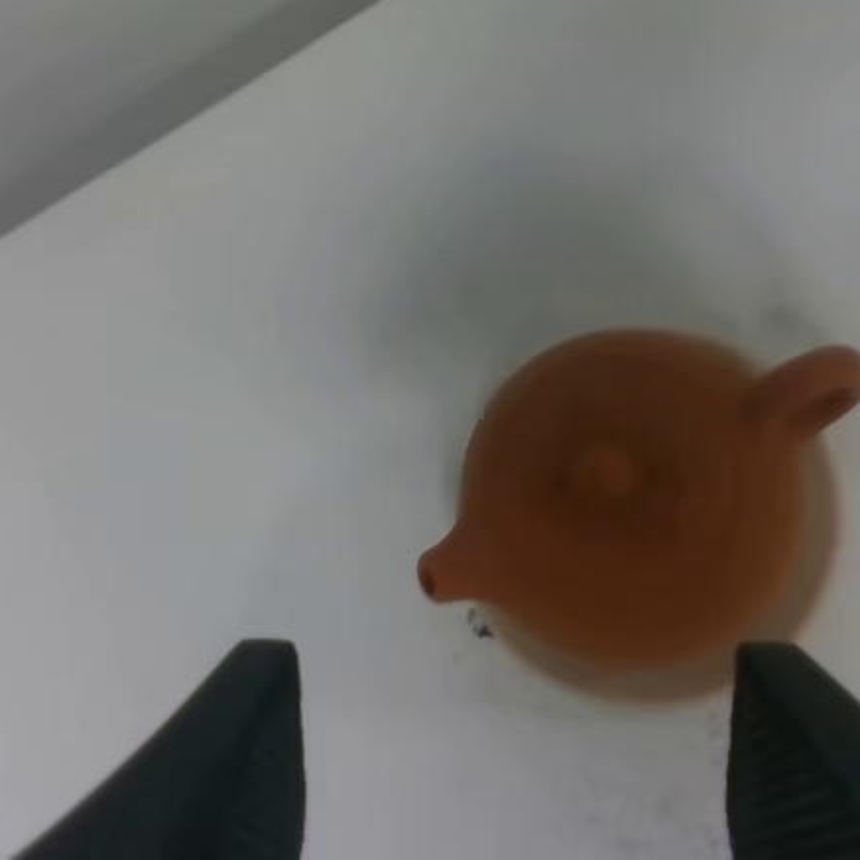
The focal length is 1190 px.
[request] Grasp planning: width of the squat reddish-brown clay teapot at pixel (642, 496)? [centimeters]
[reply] about 10.3 centimeters
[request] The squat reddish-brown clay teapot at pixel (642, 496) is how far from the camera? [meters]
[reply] about 0.354 meters
